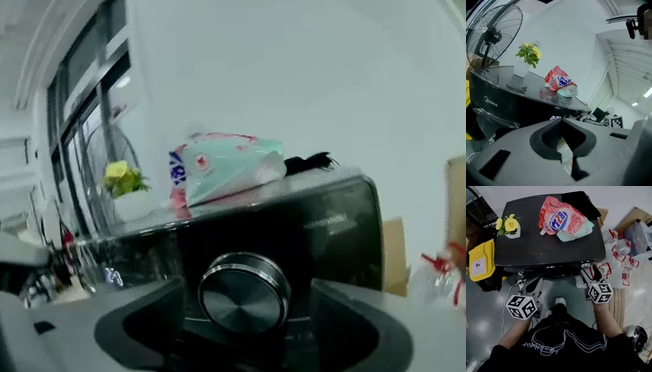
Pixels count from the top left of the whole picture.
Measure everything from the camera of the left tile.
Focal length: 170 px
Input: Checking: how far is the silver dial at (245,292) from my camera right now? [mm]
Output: Looks like 95 mm.
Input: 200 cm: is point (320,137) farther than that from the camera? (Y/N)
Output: N
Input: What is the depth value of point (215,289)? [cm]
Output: It's 10.2 cm away.
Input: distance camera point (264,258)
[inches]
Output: Around 4.2 in.
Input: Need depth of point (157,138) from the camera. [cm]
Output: Maybe 112.1 cm.
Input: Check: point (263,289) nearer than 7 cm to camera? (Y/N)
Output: N
